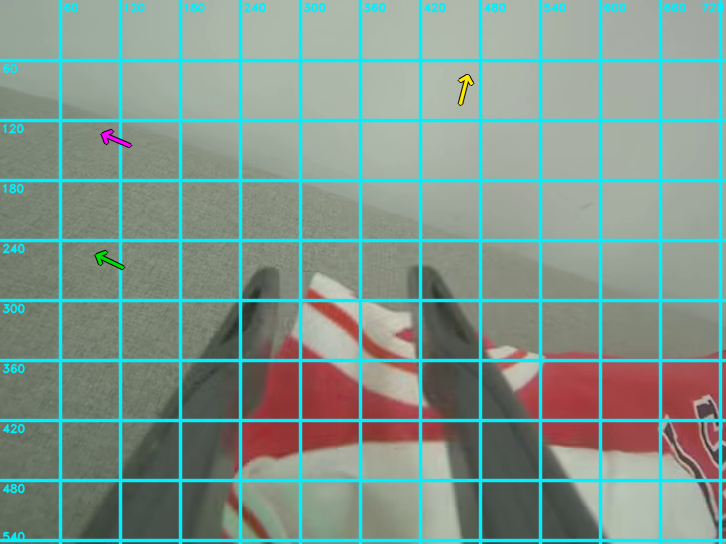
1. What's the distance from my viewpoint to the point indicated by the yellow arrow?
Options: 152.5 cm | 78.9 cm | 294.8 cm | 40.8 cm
40.8 cm
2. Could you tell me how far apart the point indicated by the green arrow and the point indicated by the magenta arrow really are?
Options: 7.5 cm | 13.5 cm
13.5 cm
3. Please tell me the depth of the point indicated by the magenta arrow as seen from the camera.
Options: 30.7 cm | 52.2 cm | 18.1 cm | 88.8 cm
30.7 cm
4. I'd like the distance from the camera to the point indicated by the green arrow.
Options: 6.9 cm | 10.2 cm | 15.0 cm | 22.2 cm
22.2 cm
